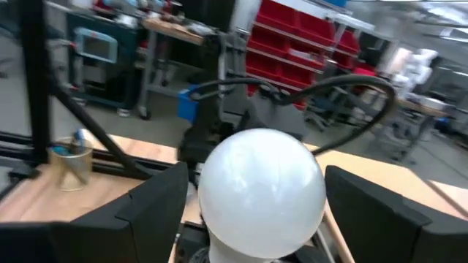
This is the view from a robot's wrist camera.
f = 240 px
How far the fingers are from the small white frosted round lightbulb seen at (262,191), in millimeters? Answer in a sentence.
The distance from the fingertips to the small white frosted round lightbulb seen at (262,191) is 14mm.
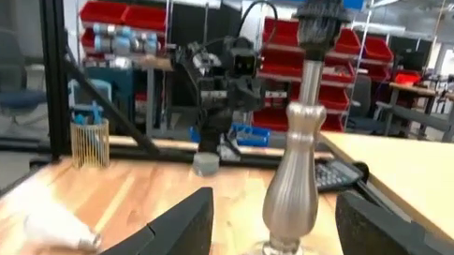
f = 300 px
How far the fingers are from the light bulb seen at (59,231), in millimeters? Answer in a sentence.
The distance from the fingertips to the light bulb seen at (59,231) is 422mm.
